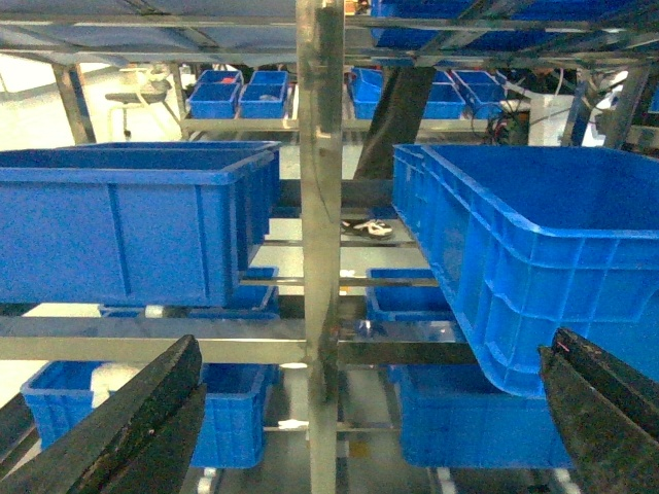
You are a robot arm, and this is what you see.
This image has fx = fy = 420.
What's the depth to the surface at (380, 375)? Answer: 133.5cm.
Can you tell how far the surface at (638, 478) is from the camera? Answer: 7.3cm.
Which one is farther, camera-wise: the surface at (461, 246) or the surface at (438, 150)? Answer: The surface at (438, 150).
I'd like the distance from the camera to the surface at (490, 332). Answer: 39.4cm.
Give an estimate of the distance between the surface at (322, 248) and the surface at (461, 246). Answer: 17.6cm.
